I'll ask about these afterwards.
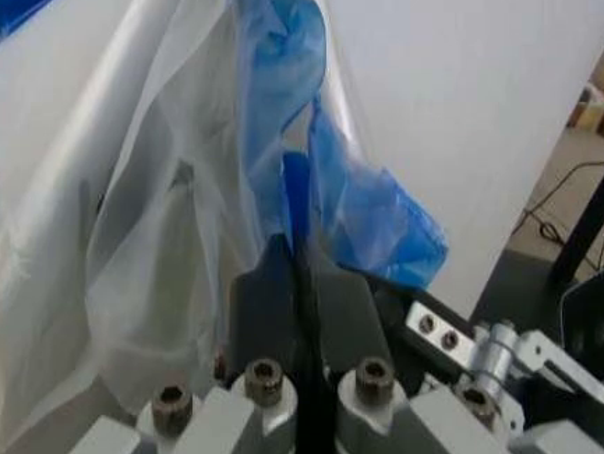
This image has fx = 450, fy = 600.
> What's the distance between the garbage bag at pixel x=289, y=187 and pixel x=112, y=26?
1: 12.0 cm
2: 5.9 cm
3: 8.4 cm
1
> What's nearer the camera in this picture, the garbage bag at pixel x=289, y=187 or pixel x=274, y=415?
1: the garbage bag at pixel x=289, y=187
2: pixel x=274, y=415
2
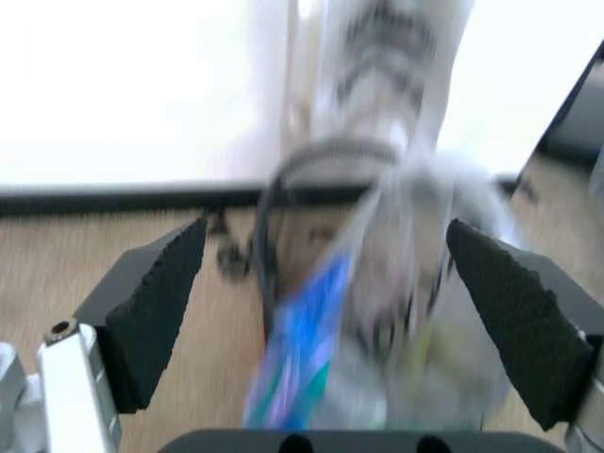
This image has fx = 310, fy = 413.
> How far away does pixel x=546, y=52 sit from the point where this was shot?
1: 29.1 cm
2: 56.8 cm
2
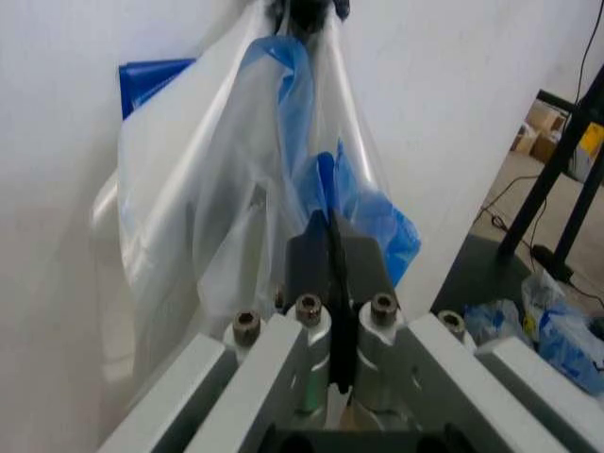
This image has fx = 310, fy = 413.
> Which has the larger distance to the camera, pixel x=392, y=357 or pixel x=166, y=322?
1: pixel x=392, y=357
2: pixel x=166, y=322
2
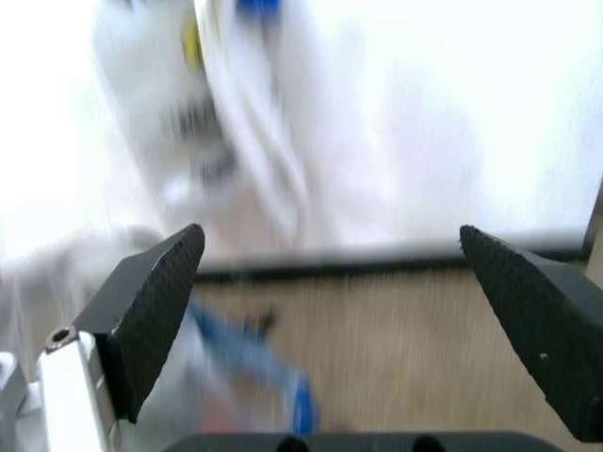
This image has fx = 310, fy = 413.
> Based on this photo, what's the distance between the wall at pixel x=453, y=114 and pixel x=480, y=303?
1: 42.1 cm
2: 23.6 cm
2
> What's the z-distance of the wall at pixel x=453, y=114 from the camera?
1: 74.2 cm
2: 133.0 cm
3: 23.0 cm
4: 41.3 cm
4
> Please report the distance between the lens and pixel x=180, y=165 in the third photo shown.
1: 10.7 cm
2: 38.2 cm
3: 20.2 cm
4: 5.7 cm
3
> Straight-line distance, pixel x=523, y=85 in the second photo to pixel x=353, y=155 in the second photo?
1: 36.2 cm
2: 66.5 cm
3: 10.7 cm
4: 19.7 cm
1
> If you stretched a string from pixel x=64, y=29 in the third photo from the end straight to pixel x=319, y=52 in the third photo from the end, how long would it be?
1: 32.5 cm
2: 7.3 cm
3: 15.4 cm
1
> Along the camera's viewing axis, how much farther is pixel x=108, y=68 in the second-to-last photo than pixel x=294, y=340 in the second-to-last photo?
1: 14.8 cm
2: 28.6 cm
1
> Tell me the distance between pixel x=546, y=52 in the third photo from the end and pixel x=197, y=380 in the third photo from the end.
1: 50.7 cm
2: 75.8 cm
2
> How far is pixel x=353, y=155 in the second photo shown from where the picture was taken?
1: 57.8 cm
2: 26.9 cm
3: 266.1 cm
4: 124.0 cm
1
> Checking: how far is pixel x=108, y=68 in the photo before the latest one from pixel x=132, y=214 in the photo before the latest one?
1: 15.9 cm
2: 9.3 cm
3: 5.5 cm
2
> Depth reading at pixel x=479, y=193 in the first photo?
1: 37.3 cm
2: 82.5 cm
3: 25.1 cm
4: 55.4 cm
4
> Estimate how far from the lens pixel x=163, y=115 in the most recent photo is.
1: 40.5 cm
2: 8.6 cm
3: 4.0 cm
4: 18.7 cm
1
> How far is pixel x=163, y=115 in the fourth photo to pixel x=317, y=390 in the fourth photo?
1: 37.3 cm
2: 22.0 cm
1
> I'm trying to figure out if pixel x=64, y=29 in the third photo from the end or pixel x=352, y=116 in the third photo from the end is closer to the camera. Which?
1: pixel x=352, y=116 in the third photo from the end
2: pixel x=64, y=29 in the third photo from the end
2
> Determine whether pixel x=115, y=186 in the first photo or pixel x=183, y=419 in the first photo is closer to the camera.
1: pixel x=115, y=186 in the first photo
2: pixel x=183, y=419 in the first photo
2
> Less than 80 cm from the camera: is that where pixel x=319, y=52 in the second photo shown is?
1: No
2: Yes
2
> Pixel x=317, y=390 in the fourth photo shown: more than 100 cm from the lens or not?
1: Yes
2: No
2
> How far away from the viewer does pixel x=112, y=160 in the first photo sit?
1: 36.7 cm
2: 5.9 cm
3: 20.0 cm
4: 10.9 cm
3
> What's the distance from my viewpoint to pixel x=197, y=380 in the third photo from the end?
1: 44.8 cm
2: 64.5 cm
1
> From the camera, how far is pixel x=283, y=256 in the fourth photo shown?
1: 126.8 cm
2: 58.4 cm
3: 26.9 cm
2
